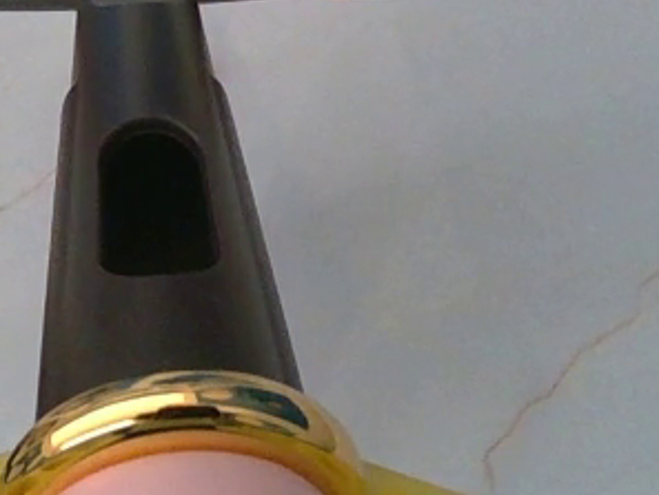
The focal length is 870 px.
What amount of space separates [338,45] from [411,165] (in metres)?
0.084

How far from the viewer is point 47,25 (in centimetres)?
48.4

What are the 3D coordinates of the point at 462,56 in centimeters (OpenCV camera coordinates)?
(5.4, -7.9, 36.9)

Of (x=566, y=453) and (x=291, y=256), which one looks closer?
(x=566, y=453)

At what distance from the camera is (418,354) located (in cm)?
29.4

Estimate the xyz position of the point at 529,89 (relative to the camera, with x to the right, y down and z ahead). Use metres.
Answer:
(0.075, -0.061, 0.347)

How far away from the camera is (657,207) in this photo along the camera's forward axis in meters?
0.302

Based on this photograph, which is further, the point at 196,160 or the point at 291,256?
the point at 291,256

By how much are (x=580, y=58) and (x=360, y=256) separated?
0.116 meters

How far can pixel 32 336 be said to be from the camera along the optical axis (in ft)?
1.137

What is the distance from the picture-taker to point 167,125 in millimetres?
96

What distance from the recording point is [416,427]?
0.280 meters

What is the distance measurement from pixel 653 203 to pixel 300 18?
18.8 centimetres

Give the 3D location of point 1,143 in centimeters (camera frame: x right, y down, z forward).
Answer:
(-16.9, -5.4, 43.0)

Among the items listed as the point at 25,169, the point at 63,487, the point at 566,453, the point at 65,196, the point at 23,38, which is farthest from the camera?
the point at 23,38

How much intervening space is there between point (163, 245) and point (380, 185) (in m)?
0.257

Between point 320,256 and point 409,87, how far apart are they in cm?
8.7

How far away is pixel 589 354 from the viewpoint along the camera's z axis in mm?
279

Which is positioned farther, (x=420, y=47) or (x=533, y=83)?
(x=420, y=47)

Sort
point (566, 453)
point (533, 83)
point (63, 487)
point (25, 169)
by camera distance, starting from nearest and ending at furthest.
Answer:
point (63, 487) < point (566, 453) < point (533, 83) < point (25, 169)

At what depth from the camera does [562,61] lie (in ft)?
1.151

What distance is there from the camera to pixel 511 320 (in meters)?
0.292

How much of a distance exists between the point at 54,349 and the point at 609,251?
0.249 meters
